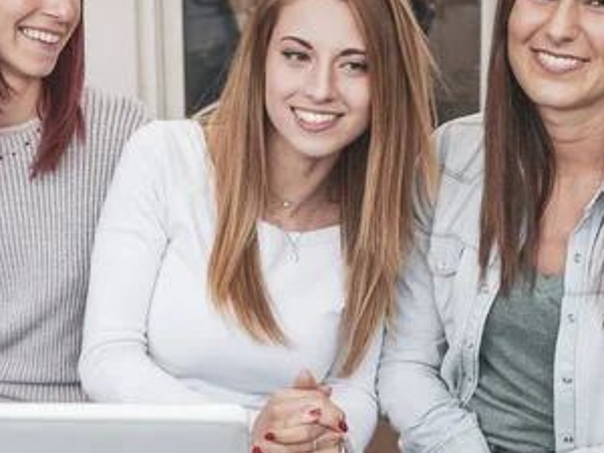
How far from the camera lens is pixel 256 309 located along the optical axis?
165 cm

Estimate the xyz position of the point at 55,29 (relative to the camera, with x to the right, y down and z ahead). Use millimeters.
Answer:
(-402, -322, 1876)

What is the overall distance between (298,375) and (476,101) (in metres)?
2.90

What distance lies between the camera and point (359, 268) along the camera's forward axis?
166 centimetres

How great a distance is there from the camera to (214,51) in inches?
174

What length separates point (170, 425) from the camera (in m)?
0.93

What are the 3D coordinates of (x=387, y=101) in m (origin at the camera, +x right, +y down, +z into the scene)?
(0.12, -0.17, 1.63)

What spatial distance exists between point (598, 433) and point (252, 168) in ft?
2.03

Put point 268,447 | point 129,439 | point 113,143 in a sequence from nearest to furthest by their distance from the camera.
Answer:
point 129,439 → point 268,447 → point 113,143

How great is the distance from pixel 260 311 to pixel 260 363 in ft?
0.26

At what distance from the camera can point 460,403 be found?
5.70 ft

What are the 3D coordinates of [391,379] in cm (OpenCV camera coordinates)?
(13, 23, 173)

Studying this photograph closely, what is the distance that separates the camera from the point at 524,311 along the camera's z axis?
169 centimetres

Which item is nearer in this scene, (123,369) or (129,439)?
(129,439)

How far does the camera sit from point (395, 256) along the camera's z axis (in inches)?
65.0

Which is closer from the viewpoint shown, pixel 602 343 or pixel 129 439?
pixel 129 439

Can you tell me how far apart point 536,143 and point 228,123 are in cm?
45

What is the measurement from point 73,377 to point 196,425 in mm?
1003

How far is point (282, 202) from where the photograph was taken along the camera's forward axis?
5.71 feet

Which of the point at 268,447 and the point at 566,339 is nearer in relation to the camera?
the point at 268,447

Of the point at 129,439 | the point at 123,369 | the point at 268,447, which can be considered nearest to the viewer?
the point at 129,439

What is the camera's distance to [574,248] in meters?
1.66

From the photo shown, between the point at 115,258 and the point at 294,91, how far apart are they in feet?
1.16
